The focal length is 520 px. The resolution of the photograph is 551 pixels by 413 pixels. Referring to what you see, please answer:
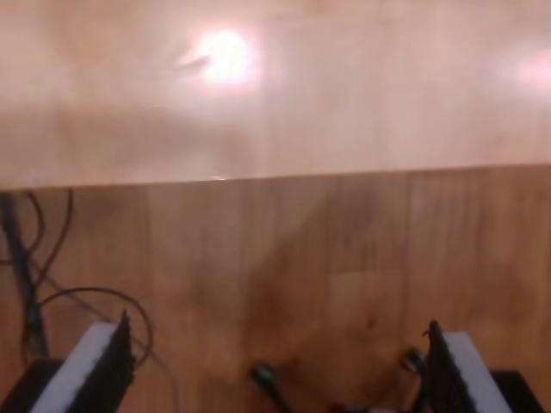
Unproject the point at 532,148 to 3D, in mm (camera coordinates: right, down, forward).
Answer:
(193, -43, 407)

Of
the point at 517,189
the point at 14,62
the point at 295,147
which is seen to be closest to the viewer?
the point at 14,62

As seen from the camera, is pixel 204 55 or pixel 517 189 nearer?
pixel 204 55

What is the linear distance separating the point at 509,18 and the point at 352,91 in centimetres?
12.7

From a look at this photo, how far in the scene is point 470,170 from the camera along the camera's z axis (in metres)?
0.397

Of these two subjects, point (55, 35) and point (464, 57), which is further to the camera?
point (464, 57)

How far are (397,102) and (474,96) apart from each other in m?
0.060

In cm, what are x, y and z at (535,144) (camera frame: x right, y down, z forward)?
(19.5, -4.7, 40.7)

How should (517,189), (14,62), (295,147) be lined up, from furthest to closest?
(517,189) → (295,147) → (14,62)

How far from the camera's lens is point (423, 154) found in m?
0.388

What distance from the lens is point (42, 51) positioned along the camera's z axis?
0.313 m

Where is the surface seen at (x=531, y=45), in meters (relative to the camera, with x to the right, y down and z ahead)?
(0.183, -0.117, 0.387)

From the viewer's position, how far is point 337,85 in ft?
1.189

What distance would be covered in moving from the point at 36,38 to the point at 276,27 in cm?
14.6

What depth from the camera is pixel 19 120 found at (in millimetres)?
316

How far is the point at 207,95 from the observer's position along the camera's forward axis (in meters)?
0.344

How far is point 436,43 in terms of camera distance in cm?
37.1

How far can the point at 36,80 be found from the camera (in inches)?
12.40

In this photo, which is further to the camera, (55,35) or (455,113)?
(455,113)

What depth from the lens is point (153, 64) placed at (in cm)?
33.2

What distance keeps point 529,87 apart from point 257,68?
0.207 meters

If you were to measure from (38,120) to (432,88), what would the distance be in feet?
0.865

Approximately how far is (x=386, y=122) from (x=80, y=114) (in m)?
0.205
